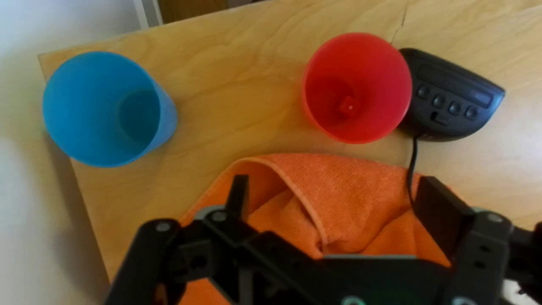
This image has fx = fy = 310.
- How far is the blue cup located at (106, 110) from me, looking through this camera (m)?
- 0.266 metres
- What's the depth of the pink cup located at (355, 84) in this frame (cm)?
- 28.5 centimetres
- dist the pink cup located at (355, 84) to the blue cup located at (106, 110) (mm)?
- 221 millimetres
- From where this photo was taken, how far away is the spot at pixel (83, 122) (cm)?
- 23.8 centimetres
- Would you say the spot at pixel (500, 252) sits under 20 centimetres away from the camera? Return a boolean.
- true
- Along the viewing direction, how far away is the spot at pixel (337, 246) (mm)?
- 268 millimetres
